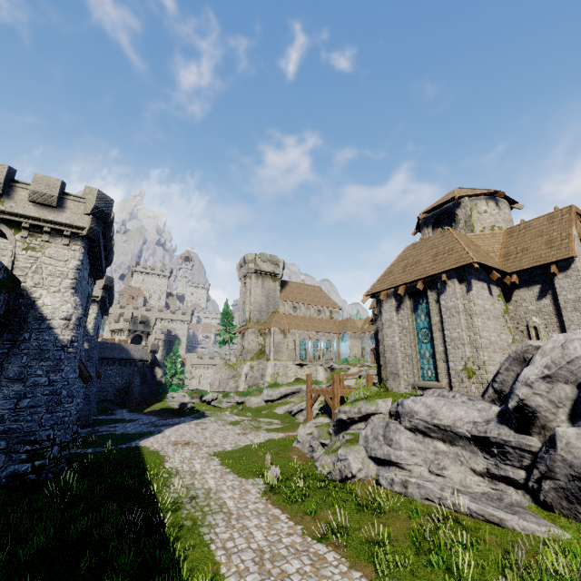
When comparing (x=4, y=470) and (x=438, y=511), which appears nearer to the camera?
(x=438, y=511)

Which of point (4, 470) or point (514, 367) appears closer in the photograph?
point (514, 367)

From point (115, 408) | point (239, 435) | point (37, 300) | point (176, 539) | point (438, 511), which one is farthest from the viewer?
point (115, 408)

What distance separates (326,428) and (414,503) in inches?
355

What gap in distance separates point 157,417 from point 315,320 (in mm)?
31965

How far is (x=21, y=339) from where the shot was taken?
1614 cm

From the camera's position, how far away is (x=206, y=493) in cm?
1273

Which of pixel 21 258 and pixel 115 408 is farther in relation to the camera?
pixel 115 408

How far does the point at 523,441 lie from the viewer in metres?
9.22

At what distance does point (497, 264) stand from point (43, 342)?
24.8 meters

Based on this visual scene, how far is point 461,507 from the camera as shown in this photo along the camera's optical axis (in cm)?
868

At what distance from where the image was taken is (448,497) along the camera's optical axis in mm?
8875

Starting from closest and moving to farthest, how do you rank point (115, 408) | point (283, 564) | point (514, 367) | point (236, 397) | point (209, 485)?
point (283, 564), point (514, 367), point (209, 485), point (236, 397), point (115, 408)

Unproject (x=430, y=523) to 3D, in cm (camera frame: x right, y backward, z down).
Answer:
(453, -938, 752)

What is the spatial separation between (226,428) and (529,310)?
83.9 feet

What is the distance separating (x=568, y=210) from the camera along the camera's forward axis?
564 inches

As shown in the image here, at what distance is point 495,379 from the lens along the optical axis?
38.0ft

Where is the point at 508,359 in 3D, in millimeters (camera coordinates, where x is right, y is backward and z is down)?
(8349, -11109, 2621)

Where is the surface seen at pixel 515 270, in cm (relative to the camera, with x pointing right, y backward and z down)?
(1100, -1422, -96)

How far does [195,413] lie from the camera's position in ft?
124

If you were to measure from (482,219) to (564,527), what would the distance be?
15.2 meters

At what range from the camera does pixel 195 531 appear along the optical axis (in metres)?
9.65

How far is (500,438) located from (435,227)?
14388 mm
